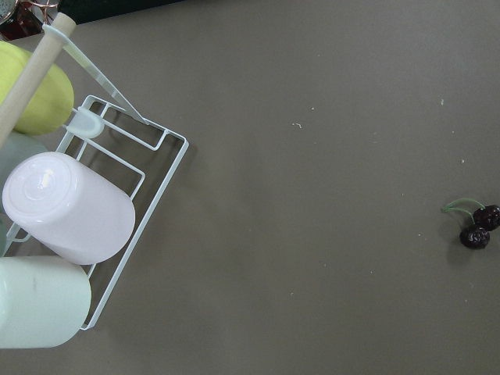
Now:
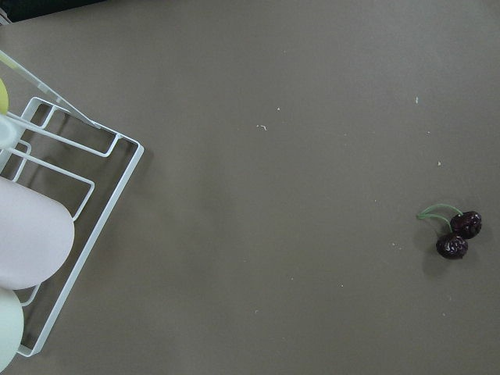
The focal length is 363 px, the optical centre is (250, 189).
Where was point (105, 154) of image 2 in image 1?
[154, 147]
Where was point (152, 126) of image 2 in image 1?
[196, 123]
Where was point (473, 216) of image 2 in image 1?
[495, 210]
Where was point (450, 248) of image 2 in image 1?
[473, 239]
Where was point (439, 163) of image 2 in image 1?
[463, 161]
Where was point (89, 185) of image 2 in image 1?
[140, 175]
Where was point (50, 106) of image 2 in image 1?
[103, 104]
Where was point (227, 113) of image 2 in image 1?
[265, 112]
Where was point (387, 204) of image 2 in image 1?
[413, 197]
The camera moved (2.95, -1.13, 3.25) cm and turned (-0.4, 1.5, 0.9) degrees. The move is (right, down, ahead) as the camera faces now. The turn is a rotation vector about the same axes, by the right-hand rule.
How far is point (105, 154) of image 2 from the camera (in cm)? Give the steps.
In image 1: (154, 147)
Lens distortion: small
With the camera's turn undone = (154, 147) rotated by (0.4, -1.5, -0.9) degrees = (143, 146)
Parallax in x = 143 - 105 = 38 px
Pixels from centre = 143 - 250 = -107 px
Depth = (focal length * move right - pixels from centre * move ahead) / parallax = (363 * 2.95 - (-107) * 3.25) / 38 = (1070.85 - (-347.75)) / 38 = 1418.6 / 38 = 37.3 cm
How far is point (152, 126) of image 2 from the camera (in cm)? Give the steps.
In image 1: (196, 123)
Lens distortion: small
With the camera's turn undone = (196, 123) rotated by (0.4, -1.5, -0.9) degrees = (185, 121)
Parallax in x = 185 - 152 = 33 px
Pixels from centre = 185 - 250 = -65 px
Depth = (focal length * move right - pixels from centre * move ahead) / parallax = (363 * 2.95 - (-65) * 3.25) / 33 = (1070.85 - (-211.25)) / 33 = 1282.1 / 33 = 38.9 cm
